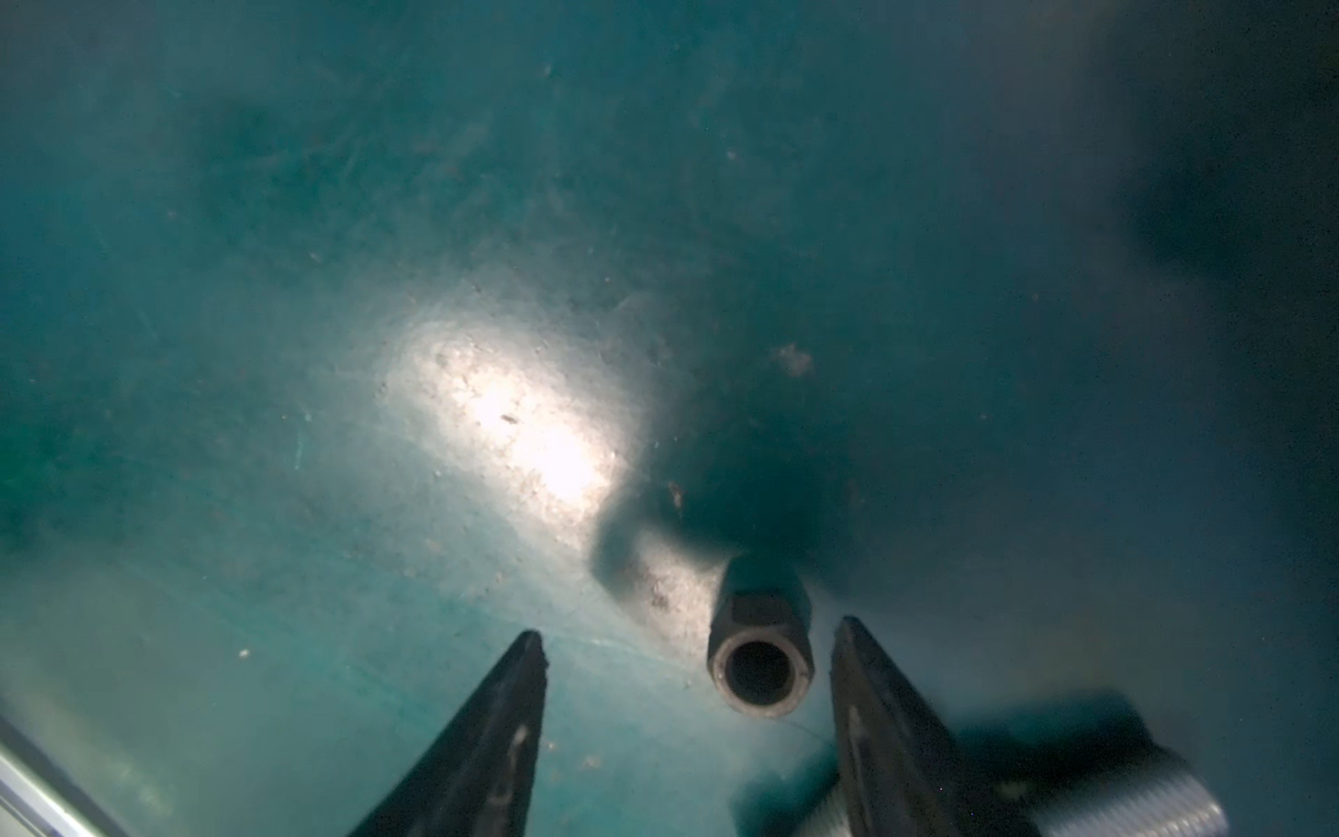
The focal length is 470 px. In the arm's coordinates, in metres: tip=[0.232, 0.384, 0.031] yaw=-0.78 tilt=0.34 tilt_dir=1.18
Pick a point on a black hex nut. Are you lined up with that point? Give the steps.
Black hex nut: pixel (761, 653)
Going straight down, the gripper lands at: (680, 615)
Offset right in the picture ≈ 0.019 m
Offset up in the picture ≈ -0.001 m
Picture right, in the arm's axes = (cos(yaw), sin(yaw)) = (cos(-0.78), sin(-0.78)) = (0.711, -0.703)
Picture up, in the arm's axes = (-sin(yaw), cos(yaw)) = (0.703, 0.711)
Move = offset right × picture right + offset up × picture up = 0.019 × (0.711, -0.703) + (-0.001) × (0.703, 0.711) = (0.013, -0.014) m
Goal = tip + move = (0.232, 0.384) + (0.013, -0.014) = (0.245, 0.370) m
Length of the move = √(0.013² + (-0.014)²) = 0.019 m
Lined up (within 0.02 m)? 0.019 < 0.02, so yes
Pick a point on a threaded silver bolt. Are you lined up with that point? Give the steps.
Threaded silver bolt: pixel (1130, 797)
Going straight down, the gripper lands at: (680, 615)
Offset right in the picture ≈ 0.092 m
Offset up in the picture ≈ -0.022 m
Picture right, in the arm's axes = (cos(yaw), sin(yaw)) = (cos(-0.78), sin(-0.78)) = (0.711, -0.703)
Picture up, in the arm's axes = (-sin(yaw), cos(yaw)) = (0.703, 0.711)
Move = offset right × picture right + offset up × picture up = 0.092 × (0.711, -0.703) + (-0.022) × (0.703, 0.711) = (0.050, -0.080) m
Goal = tip + move = (0.232, 0.384) + (0.050, -0.080) = (0.282, 0.304) m
Length of the move = √(0.050² + (-0.080)²) = 0.094 m
Lined up (within 0.02 m)? 0.094 ≥ 0.02, so no
